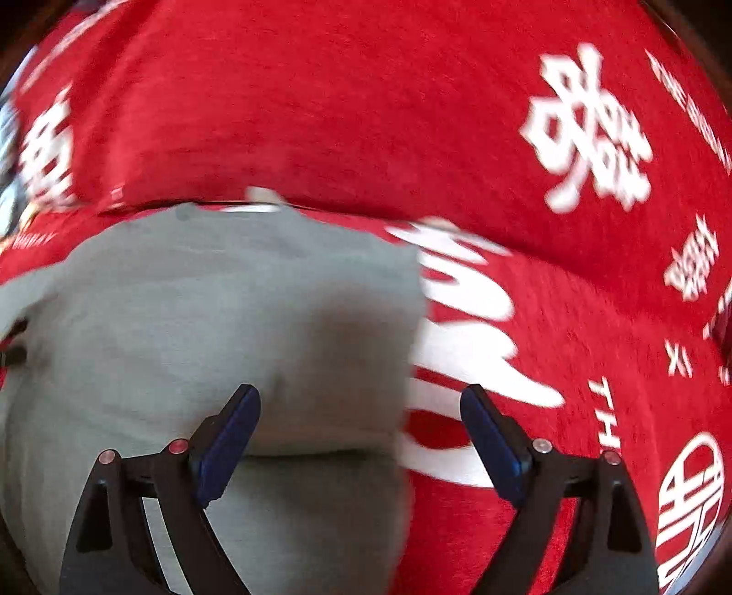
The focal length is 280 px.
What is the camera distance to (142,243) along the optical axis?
8.91 inches

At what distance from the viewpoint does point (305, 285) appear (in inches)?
7.59

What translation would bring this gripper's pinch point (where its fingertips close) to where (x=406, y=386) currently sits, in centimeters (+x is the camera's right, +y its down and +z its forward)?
(2.6, 0.7, 2.8)

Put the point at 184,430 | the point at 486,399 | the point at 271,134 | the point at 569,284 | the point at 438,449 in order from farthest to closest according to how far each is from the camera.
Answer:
the point at 569,284, the point at 271,134, the point at 438,449, the point at 184,430, the point at 486,399

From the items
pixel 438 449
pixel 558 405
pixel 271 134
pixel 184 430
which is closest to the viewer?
pixel 184 430

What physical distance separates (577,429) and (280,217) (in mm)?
324

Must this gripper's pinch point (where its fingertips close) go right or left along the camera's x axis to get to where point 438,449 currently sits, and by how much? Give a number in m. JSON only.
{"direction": "right", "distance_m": 0.044}

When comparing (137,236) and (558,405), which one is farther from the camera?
(137,236)

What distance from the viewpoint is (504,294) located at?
0.783ft

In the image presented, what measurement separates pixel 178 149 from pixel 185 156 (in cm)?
1.3

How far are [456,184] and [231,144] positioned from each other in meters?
0.223

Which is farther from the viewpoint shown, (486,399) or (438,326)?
(438,326)

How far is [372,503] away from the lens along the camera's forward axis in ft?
0.362

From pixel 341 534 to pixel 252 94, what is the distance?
0.326m

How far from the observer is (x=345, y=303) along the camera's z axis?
184mm

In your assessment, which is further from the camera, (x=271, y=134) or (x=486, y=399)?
(x=271, y=134)

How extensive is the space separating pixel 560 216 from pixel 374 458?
0.284 meters

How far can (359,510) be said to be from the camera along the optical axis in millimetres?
107

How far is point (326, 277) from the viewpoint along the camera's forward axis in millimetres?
199

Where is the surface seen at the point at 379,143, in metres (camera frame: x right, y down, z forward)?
(0.018, -0.145, 0.215)

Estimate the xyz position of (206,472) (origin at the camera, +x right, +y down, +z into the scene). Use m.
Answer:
(-0.043, 0.045, 0.061)

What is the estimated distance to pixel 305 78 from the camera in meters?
0.179

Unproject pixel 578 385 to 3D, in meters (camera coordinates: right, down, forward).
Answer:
(0.184, 0.063, 0.178)

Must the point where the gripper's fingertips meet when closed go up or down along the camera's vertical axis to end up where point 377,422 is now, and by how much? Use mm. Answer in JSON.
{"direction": "down", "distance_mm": 21}

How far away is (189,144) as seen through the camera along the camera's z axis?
0.223 m

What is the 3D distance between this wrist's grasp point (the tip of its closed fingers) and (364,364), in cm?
3.0

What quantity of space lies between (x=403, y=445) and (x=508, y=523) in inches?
3.34
